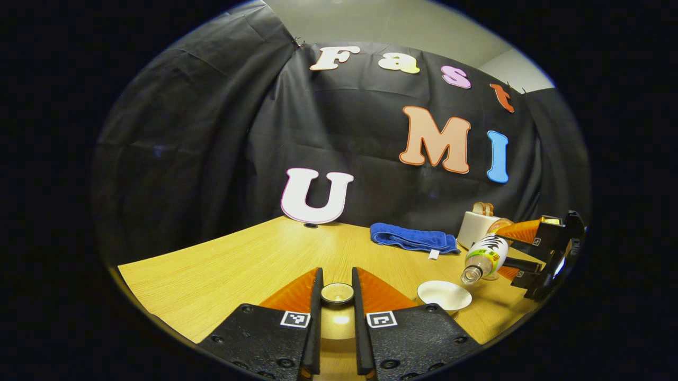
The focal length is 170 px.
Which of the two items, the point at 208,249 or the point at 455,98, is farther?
the point at 455,98

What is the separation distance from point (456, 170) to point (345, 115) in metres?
0.639

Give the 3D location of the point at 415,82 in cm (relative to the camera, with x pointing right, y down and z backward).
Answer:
(41.2, -68.4, -66.4)

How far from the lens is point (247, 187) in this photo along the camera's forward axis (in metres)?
0.730

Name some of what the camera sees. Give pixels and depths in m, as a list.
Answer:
- lid [337,292]: 0.092 m
- table [222,270]: 0.202 m
- teacup [444,295]: 0.159 m

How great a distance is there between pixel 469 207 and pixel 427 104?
24.63 inches

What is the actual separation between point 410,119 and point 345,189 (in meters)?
0.491

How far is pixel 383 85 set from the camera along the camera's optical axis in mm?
708

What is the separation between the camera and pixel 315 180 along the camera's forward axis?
2.796 ft

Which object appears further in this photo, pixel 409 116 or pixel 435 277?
pixel 409 116

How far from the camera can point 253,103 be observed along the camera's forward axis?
65.0 cm

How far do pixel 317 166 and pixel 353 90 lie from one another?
1.703 feet

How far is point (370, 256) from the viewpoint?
16.42 inches

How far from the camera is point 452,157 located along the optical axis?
66.1 cm

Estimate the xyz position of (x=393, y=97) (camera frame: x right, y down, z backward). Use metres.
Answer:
(0.272, -0.557, -0.701)

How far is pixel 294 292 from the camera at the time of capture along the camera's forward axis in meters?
0.085

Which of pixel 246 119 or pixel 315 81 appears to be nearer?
pixel 246 119

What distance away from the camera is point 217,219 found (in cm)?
54.8
